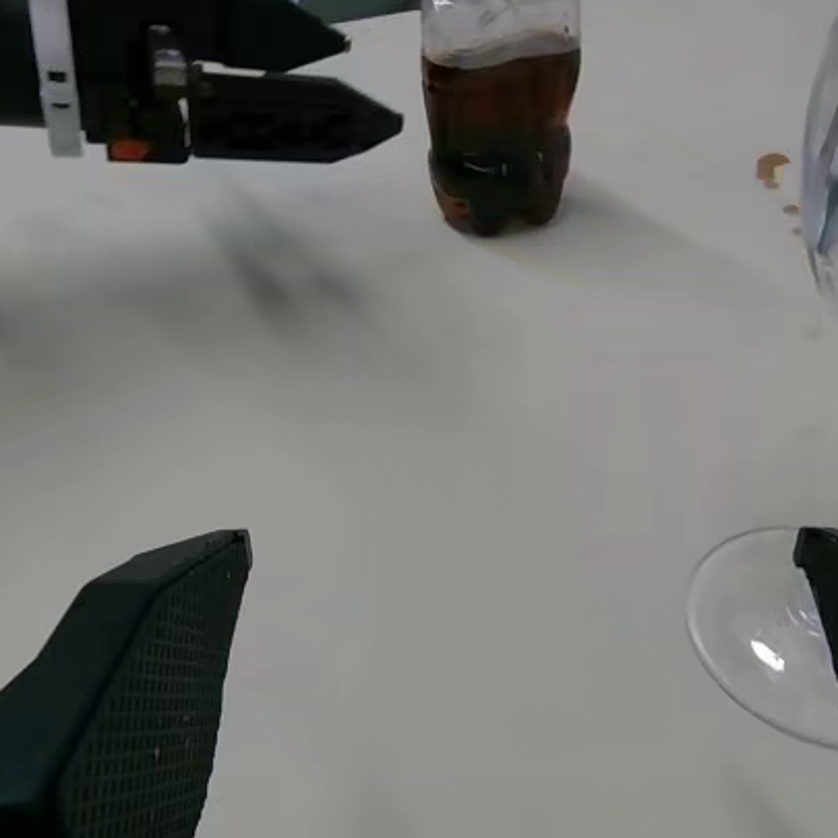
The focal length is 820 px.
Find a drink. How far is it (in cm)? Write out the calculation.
Location: (497, 100)
Endpoints: (500, 44), (512, 218)
Span in the image = √((512 − 500)² + (218 − 44)²) = 174 px
Actual span ≈ 6.8 cm
Distance = focal length × actual span ÷ span in the image = 820 × 6.8 ÷ 174 = 32.0 cm
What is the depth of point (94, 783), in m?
0.061
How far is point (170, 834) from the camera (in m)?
0.075
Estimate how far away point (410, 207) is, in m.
0.372
